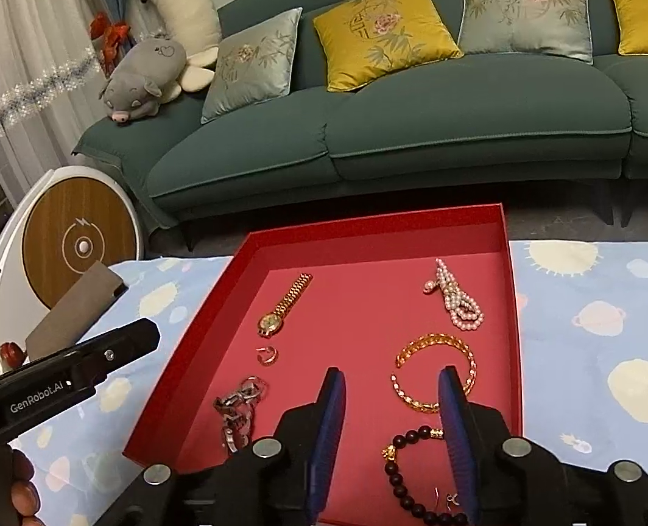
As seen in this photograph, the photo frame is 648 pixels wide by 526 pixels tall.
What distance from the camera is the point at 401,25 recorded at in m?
0.965

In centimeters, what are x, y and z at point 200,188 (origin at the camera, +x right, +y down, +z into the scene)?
(-37.6, -22.3, 107.3)

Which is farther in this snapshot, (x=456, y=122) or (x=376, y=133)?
(x=376, y=133)

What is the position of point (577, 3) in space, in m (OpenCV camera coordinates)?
(0.688, -0.784, 0.708)

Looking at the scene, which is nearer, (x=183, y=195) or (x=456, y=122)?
(x=456, y=122)

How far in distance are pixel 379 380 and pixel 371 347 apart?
0.031 meters

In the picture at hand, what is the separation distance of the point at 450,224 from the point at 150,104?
1.266m

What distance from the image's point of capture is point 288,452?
79mm

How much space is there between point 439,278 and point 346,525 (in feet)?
0.649

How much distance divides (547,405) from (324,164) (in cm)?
79.9

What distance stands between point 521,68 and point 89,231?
1.325 meters

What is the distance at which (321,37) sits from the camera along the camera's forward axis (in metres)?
1.133

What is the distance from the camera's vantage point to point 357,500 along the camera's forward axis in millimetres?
183

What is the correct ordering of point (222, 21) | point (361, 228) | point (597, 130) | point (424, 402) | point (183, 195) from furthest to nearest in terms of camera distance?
point (222, 21)
point (183, 195)
point (597, 130)
point (361, 228)
point (424, 402)

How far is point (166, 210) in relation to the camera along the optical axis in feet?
4.071

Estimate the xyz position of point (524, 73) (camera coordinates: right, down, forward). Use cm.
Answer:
(44.9, -45.9, 70.9)

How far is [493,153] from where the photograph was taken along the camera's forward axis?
2.306 feet

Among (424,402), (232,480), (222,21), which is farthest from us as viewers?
(222,21)

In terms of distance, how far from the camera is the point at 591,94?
1.909ft

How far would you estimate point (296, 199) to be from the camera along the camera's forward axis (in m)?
1.034

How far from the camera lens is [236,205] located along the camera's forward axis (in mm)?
1105

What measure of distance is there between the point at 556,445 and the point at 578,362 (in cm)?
6.1

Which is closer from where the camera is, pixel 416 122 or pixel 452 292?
pixel 452 292
